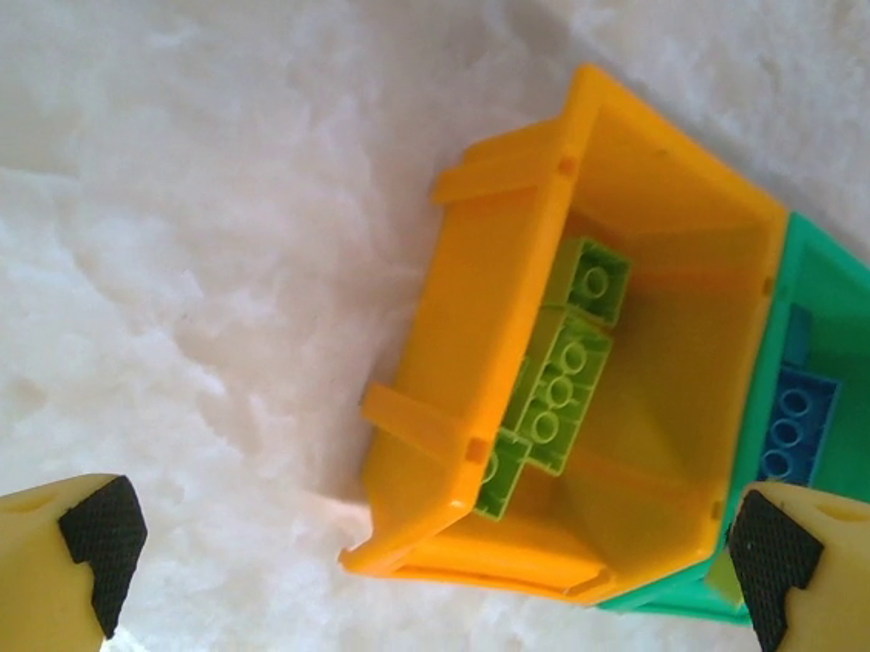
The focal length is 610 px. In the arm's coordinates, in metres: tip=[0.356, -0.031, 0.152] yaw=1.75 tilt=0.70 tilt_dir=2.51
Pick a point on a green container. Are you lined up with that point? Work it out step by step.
Green container: pixel (864, 322)
Where the gripper would land if lowered straight down: (227, 386)
Error right in the image ≈ 0.301 m
Error up in the image ≈ 0.021 m
Image right, in the arm's axes = (cos(yaw), sin(yaw)) = (cos(1.75), sin(1.75)) = (-0.178, 0.984)
Image up, in the arm's axes = (-sin(yaw), cos(yaw)) = (-0.984, -0.178)
Move = error right × image right + error up × image up = 0.301 × (-0.178, 0.984) + 0.021 × (-0.984, -0.178) = (-0.074, 0.292) m
New position = tip + move = (0.356, -0.031) + (-0.074, 0.292) = (0.282, 0.261) m
Length of the move = √((-0.074)² + 0.292²) = 0.301 m
Lined up (within 0.02 m)? 0.301 ≥ 0.02, so no
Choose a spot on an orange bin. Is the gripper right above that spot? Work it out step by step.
Orange bin: pixel (632, 514)
Where the gripper would land if lowered straight down: (227, 386)
Error right in the image ≈ 0.149 m
Error up in the image ≈ -0.055 m
Image right, in the arm's axes = (cos(yaw), sin(yaw)) = (cos(1.75), sin(1.75)) = (-0.178, 0.984)
Image up, in the arm's axes = (-sin(yaw), cos(yaw)) = (-0.984, -0.178)
Move = error right × image right + error up × image up = 0.149 × (-0.178, 0.984) + (-0.055) × (-0.984, -0.178) = (0.028, 0.156) m
New position = tip + move = (0.356, -0.031) + (0.028, 0.156) = (0.384, 0.125) m
Length of the move = √(0.028² + 0.156²) = 0.158 m
Lined up (within 0.02 m)? 0.158 ≥ 0.02, so no
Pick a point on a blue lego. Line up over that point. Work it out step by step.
Blue lego: pixel (806, 397)
Where the gripper would land if lowered straight down: (227, 386)
Error right in the image ≈ 0.260 m
Error up in the image ≈ -0.016 m
Image right, in the arm's axes = (cos(yaw), sin(yaw)) = (cos(1.75), sin(1.75)) = (-0.178, 0.984)
Image up, in the arm's axes = (-sin(yaw), cos(yaw)) = (-0.984, -0.178)
Move = error right × image right + error up × image up = 0.260 × (-0.178, 0.984) + (-0.016) × (-0.984, -0.178) = (-0.031, 0.259) m
New position = tip + move = (0.356, -0.031) + (-0.031, 0.259) = (0.325, 0.228) m
Length of the move = √((-0.031)² + 0.259²) = 0.261 m
Lined up to begin with (within 0.02 m)? 0.261 ≥ 0.02, so no
